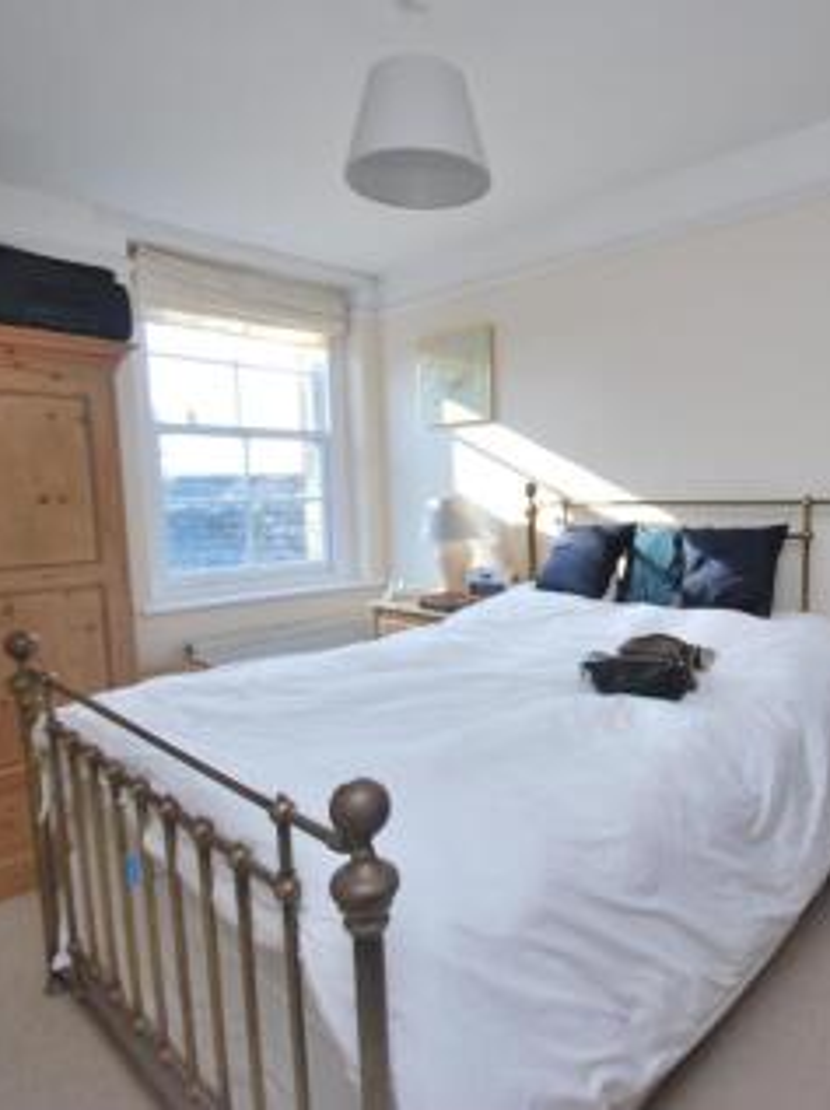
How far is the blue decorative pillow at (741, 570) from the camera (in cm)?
246.4
